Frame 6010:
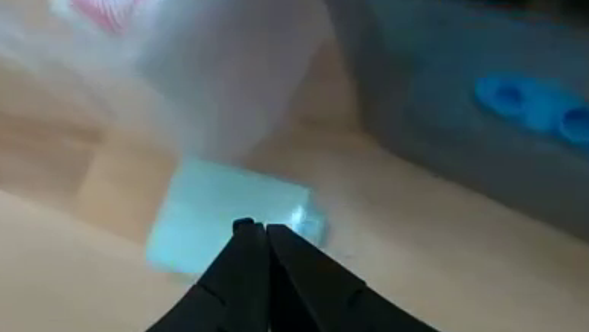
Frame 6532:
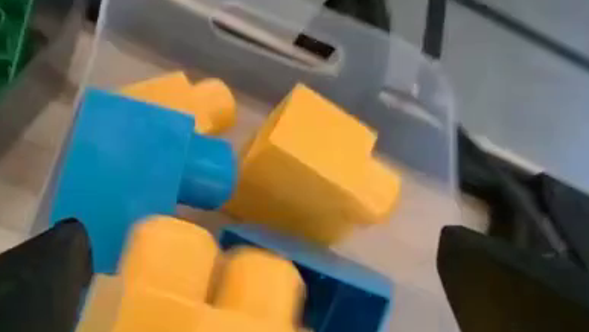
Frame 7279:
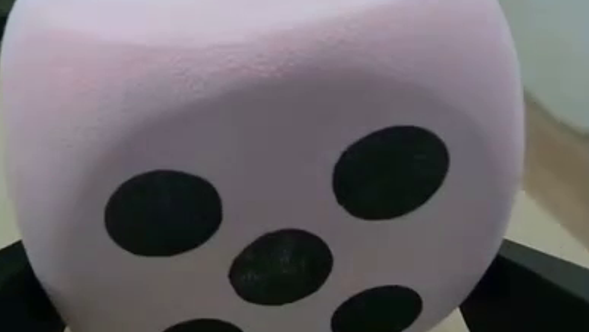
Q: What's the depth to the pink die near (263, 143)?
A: ~6.1 centimeters
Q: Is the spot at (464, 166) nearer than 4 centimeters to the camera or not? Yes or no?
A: no
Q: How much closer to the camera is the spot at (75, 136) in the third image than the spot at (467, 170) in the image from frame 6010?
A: 8.6 centimeters
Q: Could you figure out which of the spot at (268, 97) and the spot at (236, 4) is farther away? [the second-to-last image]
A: the spot at (268, 97)
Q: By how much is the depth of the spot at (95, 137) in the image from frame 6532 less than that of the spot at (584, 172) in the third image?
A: 3.6 centimeters
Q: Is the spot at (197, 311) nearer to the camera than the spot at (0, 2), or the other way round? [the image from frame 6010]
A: the spot at (197, 311)
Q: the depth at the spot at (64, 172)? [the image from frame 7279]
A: ~5.9 centimeters
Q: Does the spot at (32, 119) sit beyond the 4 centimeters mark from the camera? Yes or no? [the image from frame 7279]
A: yes
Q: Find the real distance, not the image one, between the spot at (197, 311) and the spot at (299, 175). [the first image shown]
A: ~9.1 centimeters
